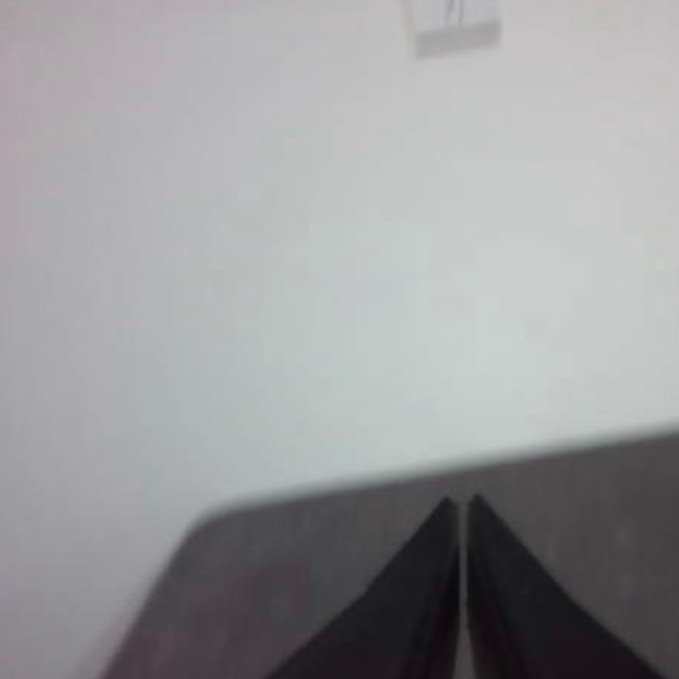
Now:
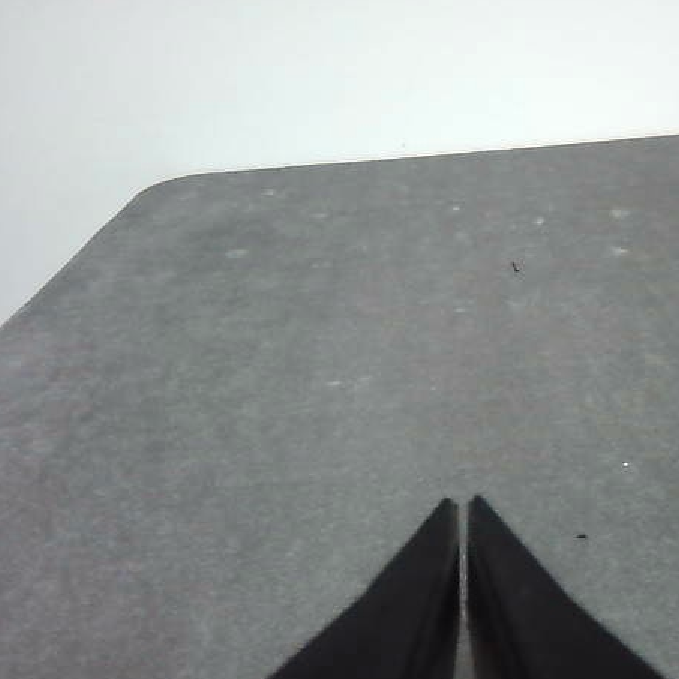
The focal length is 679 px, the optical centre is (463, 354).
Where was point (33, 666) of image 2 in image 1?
out of view
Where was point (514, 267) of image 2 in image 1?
hidden
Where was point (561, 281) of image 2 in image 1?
hidden
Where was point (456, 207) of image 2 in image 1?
hidden
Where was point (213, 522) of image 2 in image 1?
out of view
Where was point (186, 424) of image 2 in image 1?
out of view
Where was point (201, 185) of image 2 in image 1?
[242, 518]
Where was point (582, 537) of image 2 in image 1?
out of view
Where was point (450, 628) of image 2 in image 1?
on the gripper
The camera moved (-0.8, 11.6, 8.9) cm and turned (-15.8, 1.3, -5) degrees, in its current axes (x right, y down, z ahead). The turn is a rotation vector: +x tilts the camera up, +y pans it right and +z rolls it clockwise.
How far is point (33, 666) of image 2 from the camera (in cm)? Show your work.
Same point in image 1: out of view, so can't triangulate
Depth by eye ≈ 23.5 cm
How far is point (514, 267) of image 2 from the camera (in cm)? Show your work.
Same point in image 1: hidden, so can't triangulate
Depth by eye ≈ 47.4 cm
